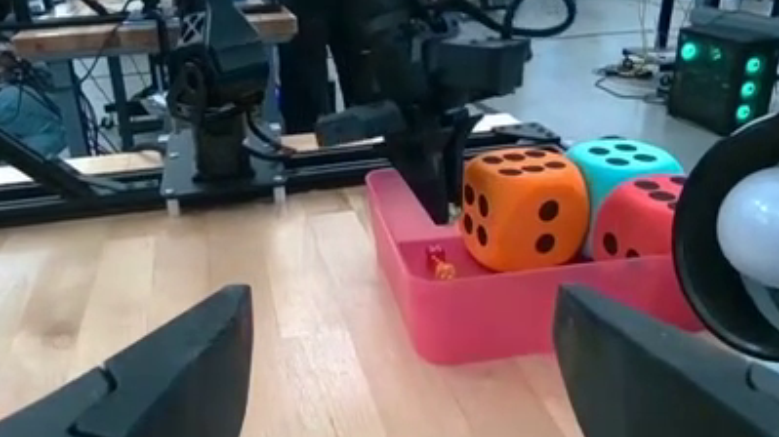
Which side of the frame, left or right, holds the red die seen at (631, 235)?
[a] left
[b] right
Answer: b
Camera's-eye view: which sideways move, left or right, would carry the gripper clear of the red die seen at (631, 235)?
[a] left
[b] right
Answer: a
